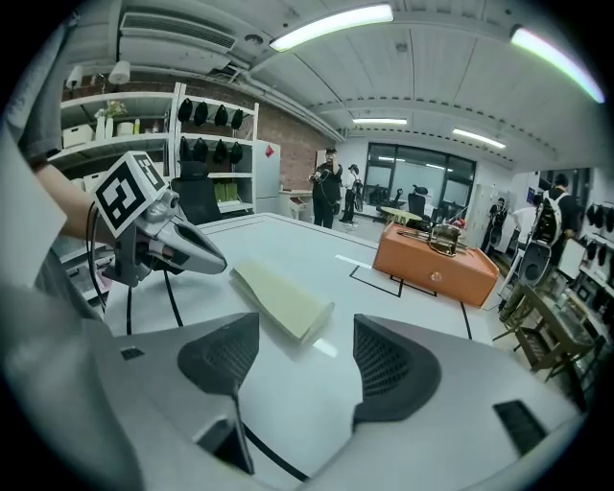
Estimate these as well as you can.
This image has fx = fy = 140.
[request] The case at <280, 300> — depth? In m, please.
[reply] 0.166 m
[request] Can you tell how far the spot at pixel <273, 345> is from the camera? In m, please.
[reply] 0.137 m
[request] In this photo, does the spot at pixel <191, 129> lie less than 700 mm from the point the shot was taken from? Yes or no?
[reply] no
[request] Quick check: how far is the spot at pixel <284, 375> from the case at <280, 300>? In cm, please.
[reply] 8.1 cm
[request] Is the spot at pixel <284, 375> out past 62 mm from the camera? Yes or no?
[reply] yes
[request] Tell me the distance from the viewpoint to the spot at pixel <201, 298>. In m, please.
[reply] 0.180 m
